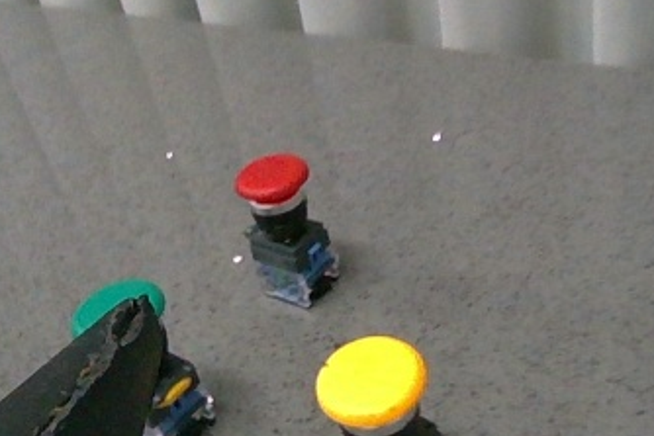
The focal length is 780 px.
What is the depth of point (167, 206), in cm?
54.1
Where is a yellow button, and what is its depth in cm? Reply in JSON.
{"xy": [371, 382], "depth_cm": 27.4}
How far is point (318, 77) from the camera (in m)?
0.699
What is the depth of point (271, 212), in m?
0.406
